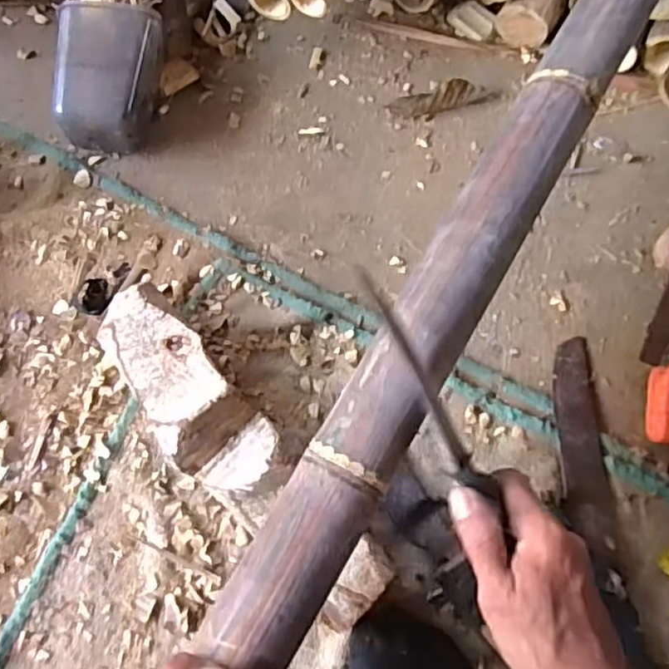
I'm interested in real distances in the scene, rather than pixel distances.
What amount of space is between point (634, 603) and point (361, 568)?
0.781 ft

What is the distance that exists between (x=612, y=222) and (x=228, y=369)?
432mm

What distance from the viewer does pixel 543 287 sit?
0.702m

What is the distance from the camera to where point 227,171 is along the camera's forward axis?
27.34 inches

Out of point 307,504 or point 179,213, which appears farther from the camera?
point 179,213

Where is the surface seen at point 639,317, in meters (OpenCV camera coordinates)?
(0.295, -0.022, 0.700)

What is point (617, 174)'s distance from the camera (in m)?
0.743

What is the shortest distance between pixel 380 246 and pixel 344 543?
33.4 cm

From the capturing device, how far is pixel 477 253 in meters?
0.507

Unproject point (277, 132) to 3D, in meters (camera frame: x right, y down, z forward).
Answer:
(-0.065, -0.230, 0.712)

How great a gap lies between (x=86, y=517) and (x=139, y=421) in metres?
0.092

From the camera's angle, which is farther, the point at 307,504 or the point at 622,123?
the point at 622,123

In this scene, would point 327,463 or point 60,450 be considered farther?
point 60,450

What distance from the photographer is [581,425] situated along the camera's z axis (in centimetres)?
65.5

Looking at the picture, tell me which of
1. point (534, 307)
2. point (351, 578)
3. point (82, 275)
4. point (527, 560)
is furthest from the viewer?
point (534, 307)

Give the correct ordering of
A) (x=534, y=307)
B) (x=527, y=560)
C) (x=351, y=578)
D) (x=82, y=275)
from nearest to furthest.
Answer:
(x=527, y=560), (x=351, y=578), (x=82, y=275), (x=534, y=307)

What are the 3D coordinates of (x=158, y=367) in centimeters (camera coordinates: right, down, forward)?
(-15.9, 2.9, 57.5)

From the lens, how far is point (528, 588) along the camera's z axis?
17.43 inches

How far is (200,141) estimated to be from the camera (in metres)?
0.701

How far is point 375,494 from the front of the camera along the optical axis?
1.507 ft

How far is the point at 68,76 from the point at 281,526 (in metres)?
0.470

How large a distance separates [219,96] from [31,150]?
22.2 centimetres

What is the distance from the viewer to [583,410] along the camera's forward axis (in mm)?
659
